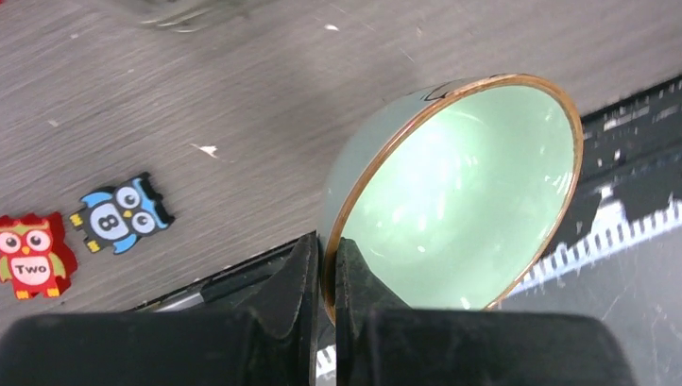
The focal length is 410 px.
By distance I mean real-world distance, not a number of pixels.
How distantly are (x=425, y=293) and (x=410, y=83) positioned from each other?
0.640 ft

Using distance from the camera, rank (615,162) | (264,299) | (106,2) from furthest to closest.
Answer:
(615,162) → (106,2) → (264,299)

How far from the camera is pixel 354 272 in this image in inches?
4.17

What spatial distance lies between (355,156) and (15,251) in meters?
0.330

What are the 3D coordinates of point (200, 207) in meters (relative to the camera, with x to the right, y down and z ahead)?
(-0.119, 0.012, 0.342)

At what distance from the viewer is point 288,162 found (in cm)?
33.9

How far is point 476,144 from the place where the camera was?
179 millimetres

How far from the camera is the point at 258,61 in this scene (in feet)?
1.039

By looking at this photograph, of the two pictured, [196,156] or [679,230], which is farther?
[679,230]

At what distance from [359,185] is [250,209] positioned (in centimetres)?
24.1

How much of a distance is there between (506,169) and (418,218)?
4.5 cm

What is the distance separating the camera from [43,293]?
32.9 centimetres

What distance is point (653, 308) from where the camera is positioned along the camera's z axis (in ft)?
1.329

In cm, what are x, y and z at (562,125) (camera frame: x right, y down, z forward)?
(8.5, -2.6, 15.8)

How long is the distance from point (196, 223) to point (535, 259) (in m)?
0.264

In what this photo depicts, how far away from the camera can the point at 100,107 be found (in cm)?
31.4

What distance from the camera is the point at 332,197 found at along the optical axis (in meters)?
0.132

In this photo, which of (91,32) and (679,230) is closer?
(91,32)

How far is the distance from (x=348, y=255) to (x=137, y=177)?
0.255 meters

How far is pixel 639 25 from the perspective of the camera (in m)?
0.336

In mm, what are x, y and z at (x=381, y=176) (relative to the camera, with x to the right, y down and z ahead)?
(17, -7, 176)

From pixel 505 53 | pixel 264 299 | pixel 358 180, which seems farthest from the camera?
pixel 505 53

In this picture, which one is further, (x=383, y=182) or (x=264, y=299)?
(x=383, y=182)
